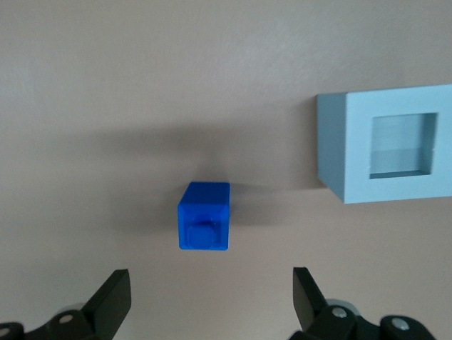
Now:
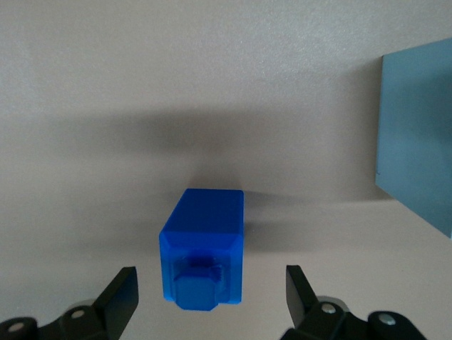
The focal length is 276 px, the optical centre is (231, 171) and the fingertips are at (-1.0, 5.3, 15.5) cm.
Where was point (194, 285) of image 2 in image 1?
[200, 232]
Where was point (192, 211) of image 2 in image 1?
[196, 194]
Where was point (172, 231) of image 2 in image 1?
[185, 203]
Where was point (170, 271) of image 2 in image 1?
[185, 227]
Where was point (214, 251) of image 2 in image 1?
[211, 214]
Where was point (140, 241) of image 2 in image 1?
[158, 219]
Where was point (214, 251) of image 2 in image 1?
[211, 215]
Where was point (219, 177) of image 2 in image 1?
[213, 173]
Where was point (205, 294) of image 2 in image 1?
[206, 238]
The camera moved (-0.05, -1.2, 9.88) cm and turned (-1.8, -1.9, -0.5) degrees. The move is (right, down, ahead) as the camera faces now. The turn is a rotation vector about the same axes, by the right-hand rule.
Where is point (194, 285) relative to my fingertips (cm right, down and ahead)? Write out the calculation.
In image 1: (200, 232)
Lens distortion: small
Corrected for the turn = (200, 232) rotated by (1.8, 1.9, 0.5) degrees = (209, 223)
Disparity in y = 223 - 285 = -62 px
Pixels from centre = 223 - 171 = 52 px
Depth = (focal length * move down - pixels from centre * move ahead) / disparity = (276 * (-1.2) - 52 * 9.88) / (-62) = (-331.2 - 513.76) / (-62) = -844.96 / (-62) = 13.6 cm
Right of the camera = (x - centre x) * depth / focal length = (194 - 231) * 13.6 / 276 = -1.8 cm
Down from the camera = (y - centre y) * depth / focal length = (285 - 171) * 13.6 / 276 = 5.6 cm
From the fingertips = (right, down, depth) - fingertips = (-1.8, 5.6, 13.6) - (-1.0, 5.3, 15.5) = (-0.8, 0.3, -1.9) cm
Between the fingers? yes
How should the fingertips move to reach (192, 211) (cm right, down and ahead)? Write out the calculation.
In image 1: (196, 194)
Lens distortion: small
Corrected for the turn = (196, 194) rotated by (1.8, 1.9, 0.5) degrees = (205, 185)
Disparity in y = 185 - 211 = -26 px
Pixels from centre = 185 - 171 = 14 px
Depth = (focal length * move down - pixels from centre * move ahead) / disparity = (276 * (-1.2) - 14 * 9.88) / (-26) = (-331.2 - 138.32) / (-26) = -469.52 / (-26) = 18.1 cm
Right of the camera = (x - centre x) * depth / focal length = (192 - 231) * 18.1 / 276 = -2.6 cm
Down from the camera = (y - centre y) * depth / focal length = (211 - 171) * 18.1 / 276 = 2.6 cm
From the fingertips = (right, down, depth) - fingertips = (-2.6, 2.6, 18.1) - (-1.0, 5.3, 15.5) = (-1.6, -2.7, 2.6) cm
Between the fingers? no
